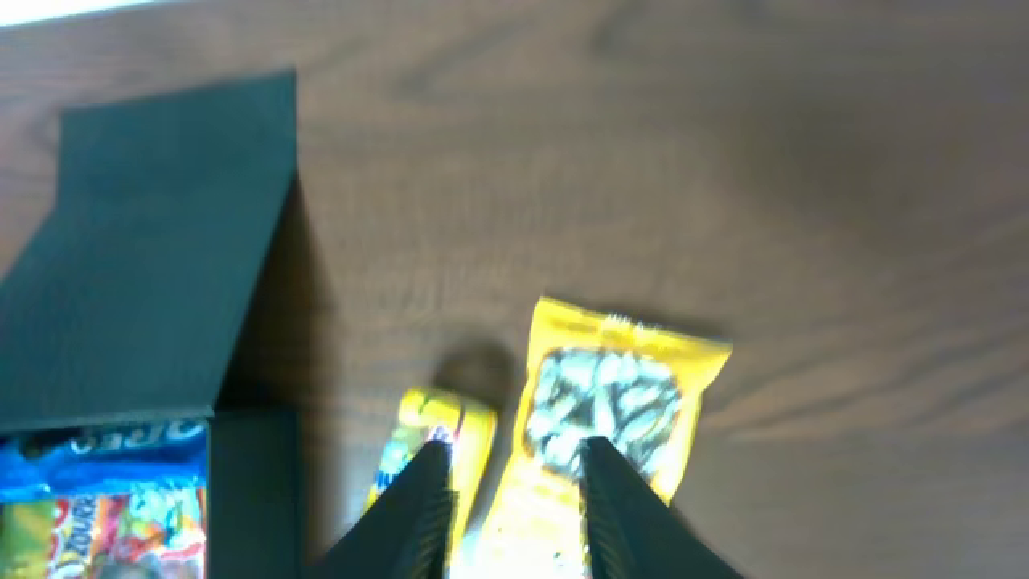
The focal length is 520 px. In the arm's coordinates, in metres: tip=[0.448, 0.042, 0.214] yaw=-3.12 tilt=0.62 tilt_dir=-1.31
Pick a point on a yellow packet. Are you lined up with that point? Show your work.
Yellow packet: pixel (623, 372)
Where the gripper would land if it went straight down: (570, 411)
Offset right in the picture ≈ 0.028 m
Offset up in the picture ≈ 0.021 m
Picture right, in the arm's axes = (cos(yaw), sin(yaw)) = (cos(-3.12), sin(-3.12)) = (-1.000, -0.022)
Picture up, in the arm's axes = (-sin(yaw), cos(yaw)) = (0.022, -1.000)
Move = offset right × picture right + offset up × picture up = 0.028 × (-1.000, -0.022) + 0.021 × (0.022, -1.000) = (-0.028, -0.022) m
Goal = tip + move = (0.448, 0.042) + (-0.028, -0.022) = (0.420, 0.020) m
Distance to move = √((-0.028)² + (-0.022)²) = 0.036 m
Lined up (within 0.02 m)? 0.036 ≥ 0.02, so no
